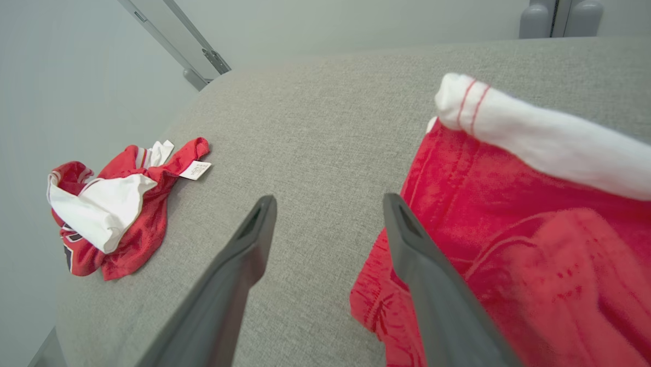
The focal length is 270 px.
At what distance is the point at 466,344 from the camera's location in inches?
2.29

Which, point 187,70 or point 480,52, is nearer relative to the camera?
point 480,52

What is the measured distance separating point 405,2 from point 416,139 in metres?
0.45

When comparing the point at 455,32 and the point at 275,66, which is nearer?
the point at 275,66

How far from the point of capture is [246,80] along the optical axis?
0.44 m

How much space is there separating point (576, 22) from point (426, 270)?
57.4cm

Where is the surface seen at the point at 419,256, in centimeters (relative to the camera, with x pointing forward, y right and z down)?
(7.9, 2.7, 2.1)

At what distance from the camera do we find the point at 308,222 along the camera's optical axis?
219 mm

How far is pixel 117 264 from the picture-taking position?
0.947 ft

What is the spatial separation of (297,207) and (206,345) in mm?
177

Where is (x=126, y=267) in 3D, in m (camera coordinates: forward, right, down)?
(0.284, -0.214, 0.091)

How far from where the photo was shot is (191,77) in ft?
3.31

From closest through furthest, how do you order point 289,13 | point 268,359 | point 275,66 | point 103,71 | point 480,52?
point 268,359, point 480,52, point 275,66, point 289,13, point 103,71

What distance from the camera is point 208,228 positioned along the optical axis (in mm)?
269

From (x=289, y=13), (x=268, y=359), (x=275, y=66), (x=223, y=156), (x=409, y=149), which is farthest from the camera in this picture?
(x=289, y=13)

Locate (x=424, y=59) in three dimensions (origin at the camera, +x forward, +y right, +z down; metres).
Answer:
(0.288, 0.106, -0.133)

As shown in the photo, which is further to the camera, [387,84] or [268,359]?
[387,84]

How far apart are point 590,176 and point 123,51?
44.34 inches

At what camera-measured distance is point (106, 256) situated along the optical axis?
0.976 feet

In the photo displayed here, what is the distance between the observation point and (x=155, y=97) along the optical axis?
3.068ft

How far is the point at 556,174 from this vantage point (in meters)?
0.10

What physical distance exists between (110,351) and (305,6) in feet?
2.40

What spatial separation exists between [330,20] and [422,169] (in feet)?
2.12
